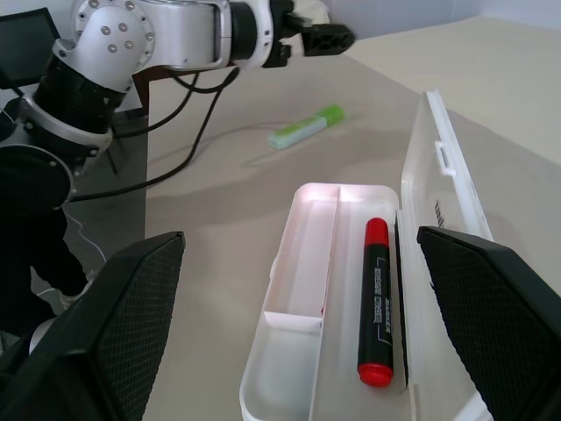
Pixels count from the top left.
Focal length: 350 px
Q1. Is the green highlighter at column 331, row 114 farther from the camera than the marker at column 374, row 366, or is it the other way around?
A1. The green highlighter.

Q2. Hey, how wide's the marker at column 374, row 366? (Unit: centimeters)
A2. Approx. 1.7 cm.

